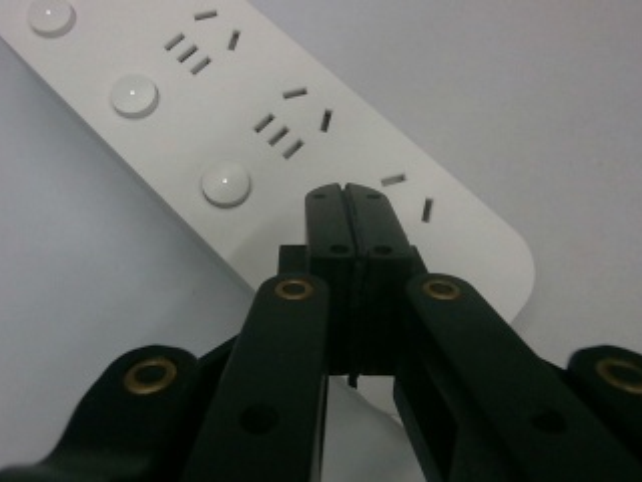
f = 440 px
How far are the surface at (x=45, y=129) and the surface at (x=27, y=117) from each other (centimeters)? 0.9
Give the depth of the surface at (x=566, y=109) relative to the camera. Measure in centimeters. 17.9
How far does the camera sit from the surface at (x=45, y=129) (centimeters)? 16.6
